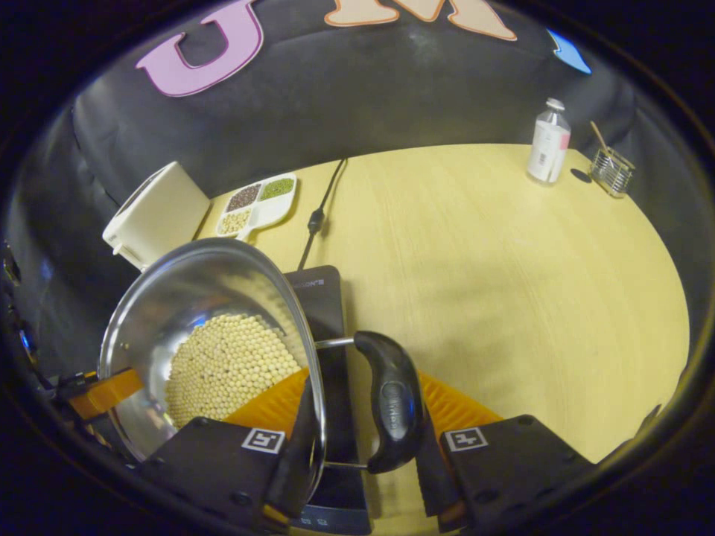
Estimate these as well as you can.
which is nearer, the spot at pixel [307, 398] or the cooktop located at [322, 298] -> spot at pixel [307, 398]
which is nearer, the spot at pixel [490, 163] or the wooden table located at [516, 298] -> wooden table located at [516, 298]
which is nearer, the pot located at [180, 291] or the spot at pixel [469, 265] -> pot located at [180, 291]
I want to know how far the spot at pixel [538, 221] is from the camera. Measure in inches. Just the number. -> 10.7
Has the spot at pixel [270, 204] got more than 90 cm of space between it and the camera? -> No
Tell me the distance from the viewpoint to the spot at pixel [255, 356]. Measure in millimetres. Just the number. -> 182
